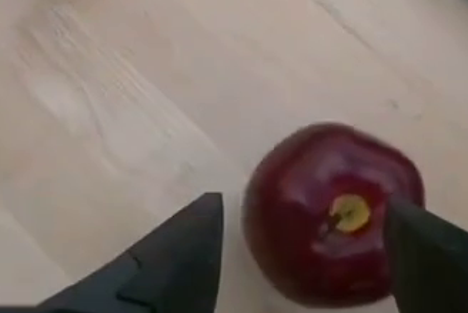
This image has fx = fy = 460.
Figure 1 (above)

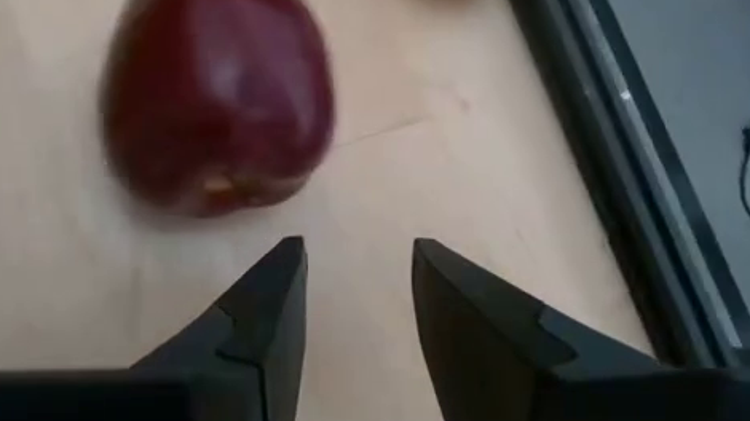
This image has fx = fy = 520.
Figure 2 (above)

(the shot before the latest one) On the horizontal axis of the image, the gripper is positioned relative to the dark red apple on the left.
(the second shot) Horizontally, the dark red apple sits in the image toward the left.
